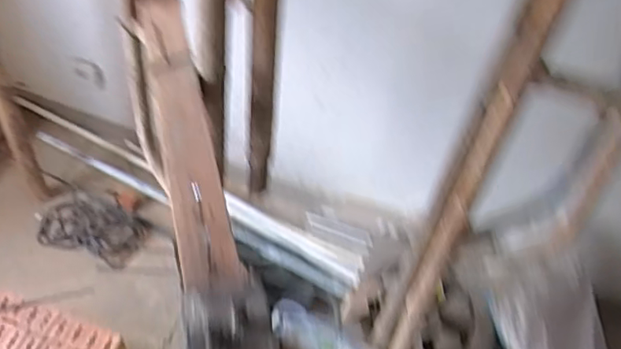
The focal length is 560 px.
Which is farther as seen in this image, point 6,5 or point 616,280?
point 6,5

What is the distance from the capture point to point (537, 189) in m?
1.06

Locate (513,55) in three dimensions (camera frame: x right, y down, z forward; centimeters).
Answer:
(32.1, -18.8, 88.5)

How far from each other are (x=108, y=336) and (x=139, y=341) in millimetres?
277

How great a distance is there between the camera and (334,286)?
153.9 cm

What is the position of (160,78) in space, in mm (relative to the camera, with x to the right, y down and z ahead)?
(-195, -125, 725)

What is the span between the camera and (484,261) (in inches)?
44.24

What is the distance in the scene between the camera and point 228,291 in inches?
20.94

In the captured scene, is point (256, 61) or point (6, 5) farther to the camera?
point (6, 5)

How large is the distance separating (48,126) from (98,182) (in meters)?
0.31

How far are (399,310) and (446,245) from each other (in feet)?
0.81

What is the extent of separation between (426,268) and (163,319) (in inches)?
30.46

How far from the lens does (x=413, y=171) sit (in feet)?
5.21

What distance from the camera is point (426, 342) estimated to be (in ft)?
4.70

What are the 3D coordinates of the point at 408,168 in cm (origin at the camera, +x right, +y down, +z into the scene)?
(27.8, -1.6, 159.4)

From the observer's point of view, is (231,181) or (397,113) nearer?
(397,113)

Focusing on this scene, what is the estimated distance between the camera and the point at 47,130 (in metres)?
1.81

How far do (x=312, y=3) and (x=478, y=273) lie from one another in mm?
758

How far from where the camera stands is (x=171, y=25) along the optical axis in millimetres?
841

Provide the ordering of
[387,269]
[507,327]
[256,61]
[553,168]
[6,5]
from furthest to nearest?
[6,5]
[387,269]
[507,327]
[553,168]
[256,61]

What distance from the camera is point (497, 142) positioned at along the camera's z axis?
95.0 centimetres

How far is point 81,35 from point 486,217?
122.9cm

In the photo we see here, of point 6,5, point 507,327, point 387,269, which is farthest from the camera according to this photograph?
point 6,5
